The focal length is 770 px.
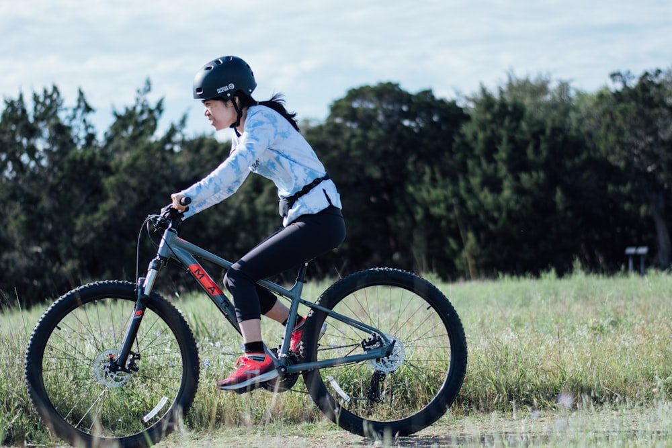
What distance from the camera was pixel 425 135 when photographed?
42.7 meters

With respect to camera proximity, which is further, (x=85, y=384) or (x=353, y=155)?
(x=353, y=155)

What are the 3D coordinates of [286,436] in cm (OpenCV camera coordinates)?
(-28, 120, 430)

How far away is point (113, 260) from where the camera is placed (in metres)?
30.2

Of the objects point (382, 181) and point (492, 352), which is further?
point (382, 181)

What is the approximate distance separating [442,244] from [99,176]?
1727 centimetres

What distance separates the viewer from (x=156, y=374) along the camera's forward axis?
453 centimetres

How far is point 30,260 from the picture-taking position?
96.2 ft

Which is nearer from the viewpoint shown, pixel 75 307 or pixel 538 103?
pixel 75 307

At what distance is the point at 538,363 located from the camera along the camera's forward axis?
512cm

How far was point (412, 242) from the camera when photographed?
132 feet

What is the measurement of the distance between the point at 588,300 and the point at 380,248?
33.0m

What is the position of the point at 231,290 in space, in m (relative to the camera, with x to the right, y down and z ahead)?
(-0.56, 0.36, 4.13)

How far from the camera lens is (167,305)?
165 inches

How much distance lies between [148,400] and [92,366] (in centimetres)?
46

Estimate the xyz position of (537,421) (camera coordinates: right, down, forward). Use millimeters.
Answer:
(1163, 1138, 4410)

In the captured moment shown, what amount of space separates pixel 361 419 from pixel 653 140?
35744 millimetres

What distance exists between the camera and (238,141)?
4.43 metres

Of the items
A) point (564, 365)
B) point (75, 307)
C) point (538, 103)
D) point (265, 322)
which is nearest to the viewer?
point (75, 307)

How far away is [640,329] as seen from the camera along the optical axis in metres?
6.11

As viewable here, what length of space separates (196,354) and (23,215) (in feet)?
90.3

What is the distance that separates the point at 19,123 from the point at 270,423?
96.8ft

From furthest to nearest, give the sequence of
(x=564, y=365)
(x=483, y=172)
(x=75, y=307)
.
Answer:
(x=483, y=172), (x=564, y=365), (x=75, y=307)
